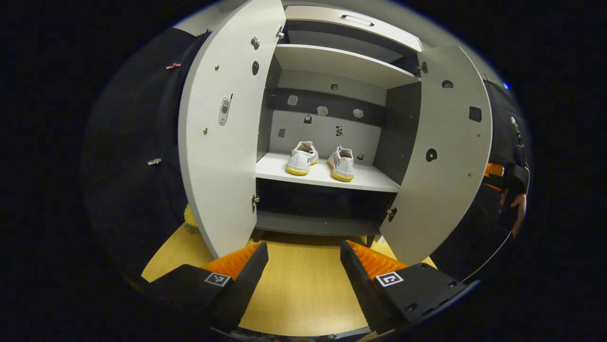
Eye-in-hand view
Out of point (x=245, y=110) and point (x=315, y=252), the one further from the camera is point (x=315, y=252).
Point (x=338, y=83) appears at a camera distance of 0.52 m.
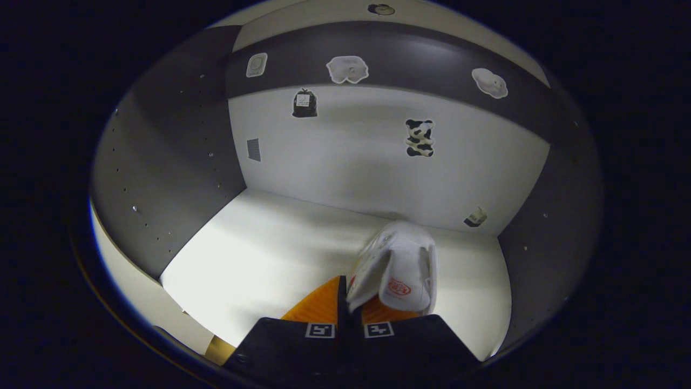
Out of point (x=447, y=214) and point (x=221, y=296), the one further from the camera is point (x=447, y=214).
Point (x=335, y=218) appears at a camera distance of 0.25 m.
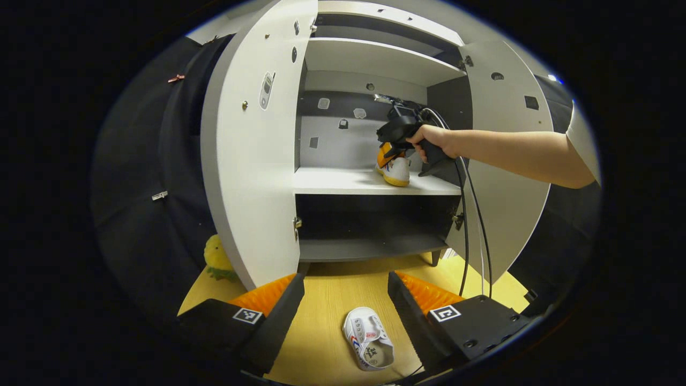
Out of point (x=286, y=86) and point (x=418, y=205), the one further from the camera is point (x=418, y=205).
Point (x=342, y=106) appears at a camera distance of 0.51 m.
